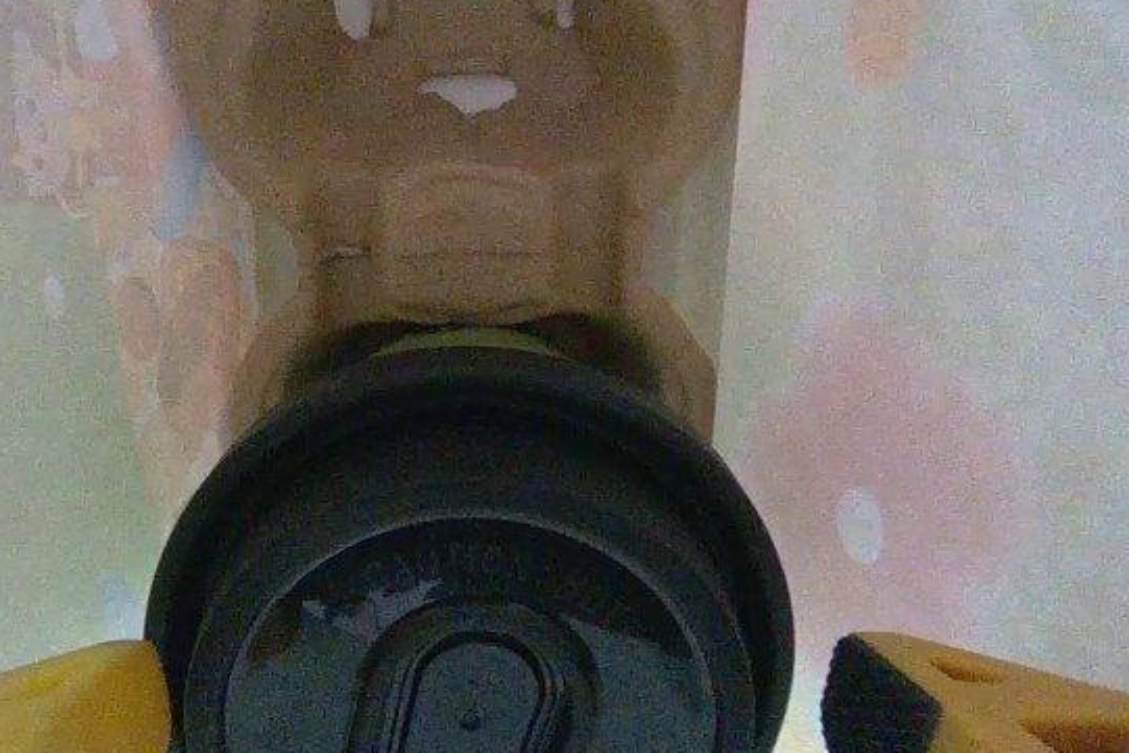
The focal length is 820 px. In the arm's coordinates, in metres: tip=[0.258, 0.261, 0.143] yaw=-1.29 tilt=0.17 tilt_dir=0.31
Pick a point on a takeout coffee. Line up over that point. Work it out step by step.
Takeout coffee: pixel (470, 497)
Going straight down, the gripper lands at: (498, 683)
Offset right in the image ≈ -0.003 m
Offset up in the image ≈ 0.024 m
Image right, in the arm's axes = (cos(yaw), sin(yaw)) = (cos(-1.29), sin(-1.29)) = (0.277, -0.961)
Image up, in the arm's axes = (-sin(yaw), cos(yaw)) = (0.961, 0.277)
Move = offset right × image right + offset up × image up = -0.003 × (0.277, -0.961) + 0.024 × (0.961, 0.277) = (0.022, 0.010) m
Goal = tip + move = (0.258, 0.261) + (0.022, 0.010) = (0.280, 0.271) m
Distance to move = √(0.022² + 0.010²) = 0.024 m
Already lined up (within 0.02 m)? 0.024 ≥ 0.02, so no
